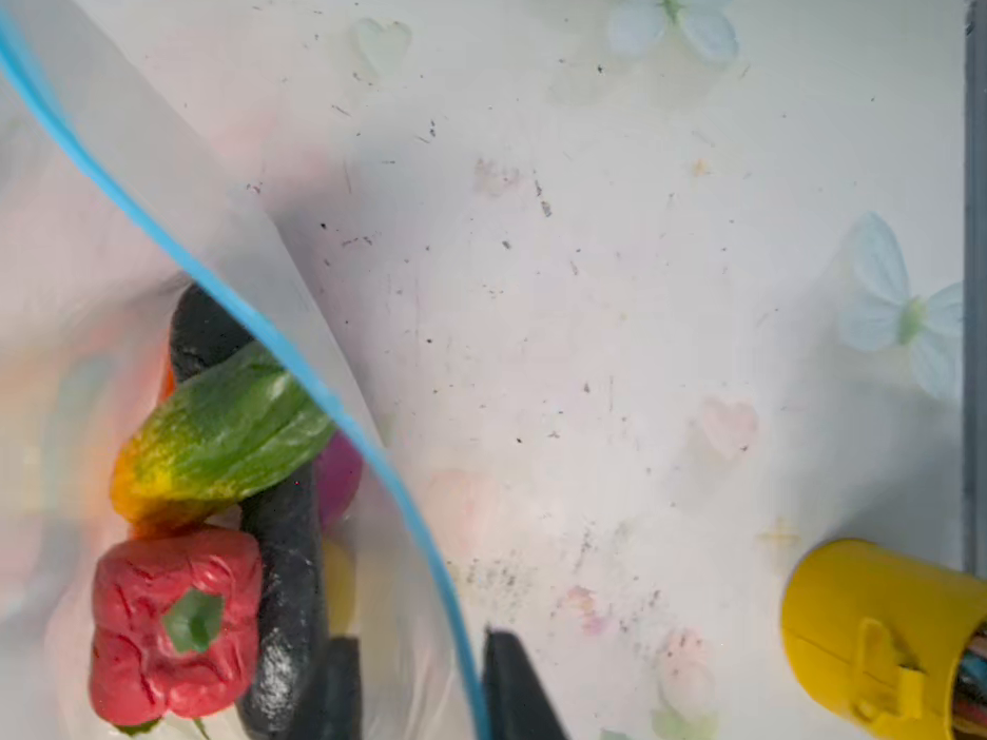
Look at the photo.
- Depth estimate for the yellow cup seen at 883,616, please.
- Somewhere near 14 inches.
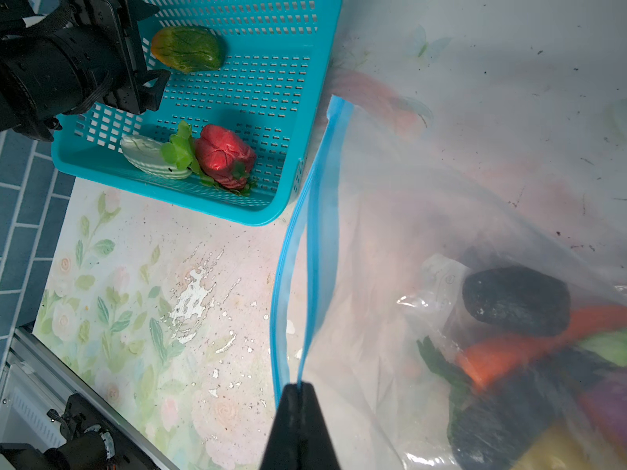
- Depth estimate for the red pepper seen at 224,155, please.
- Somewhere near 12 inches.
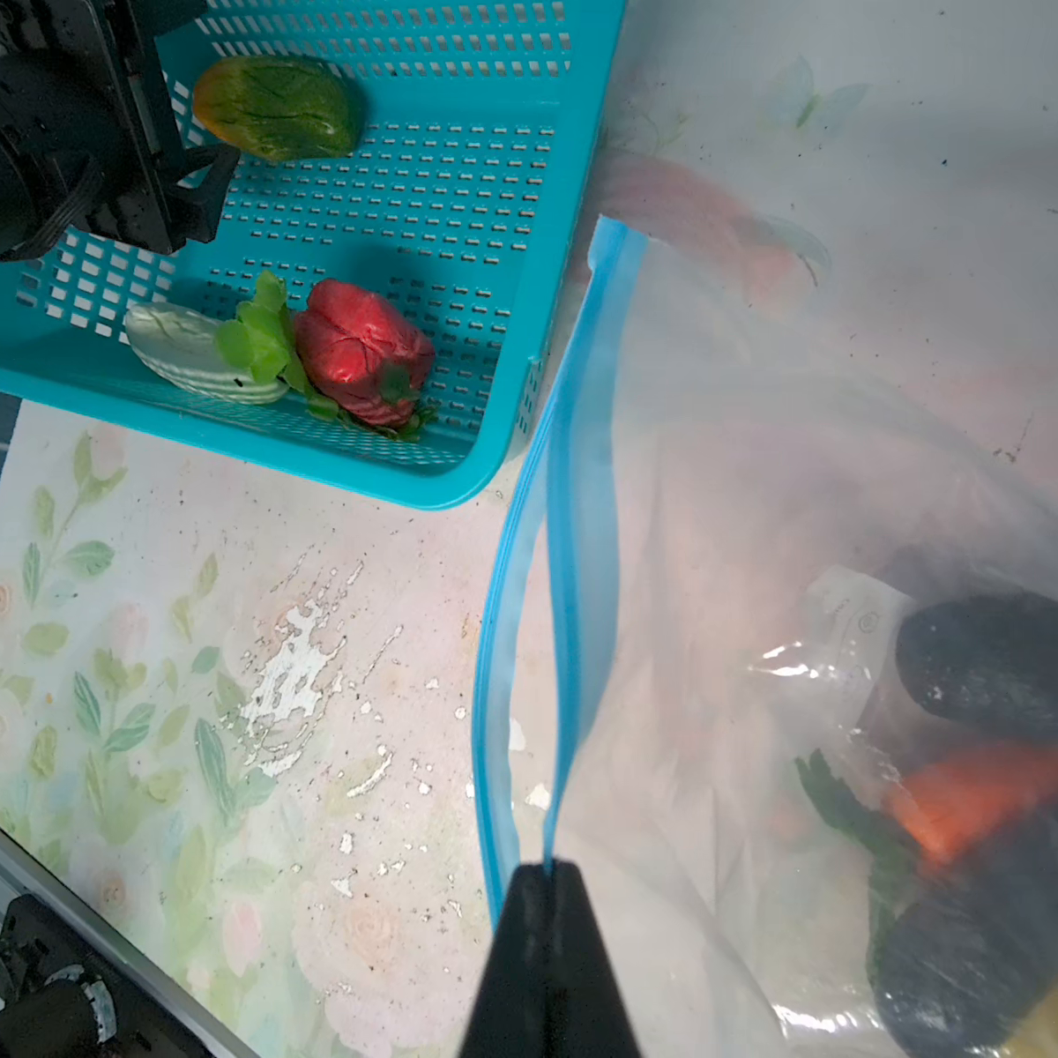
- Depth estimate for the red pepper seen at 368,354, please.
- Somewhere near 12 inches.
